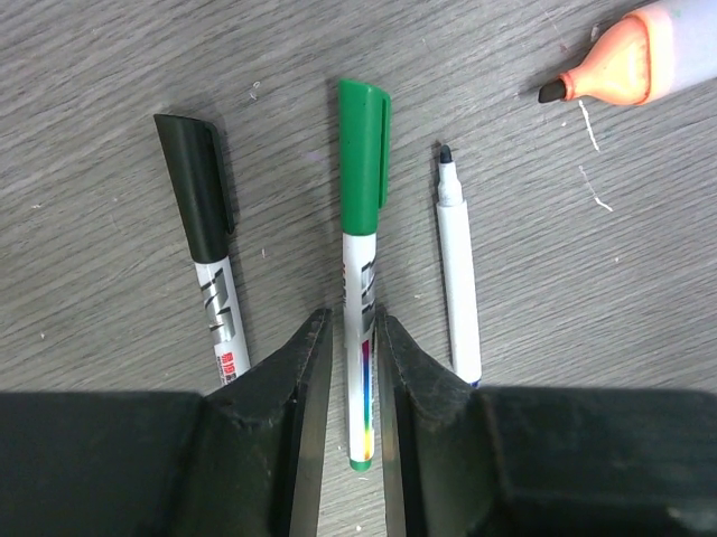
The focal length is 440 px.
> I'm curious how long the green cap at pixel (364,105) is. Give it in m.
0.040
> Could you estimate how far the green cap at pixel (364,105) is from the camera, in m?
0.111
> Tell me the width of the green cap at pixel (364,105) in the real world. Give it in m.
0.013
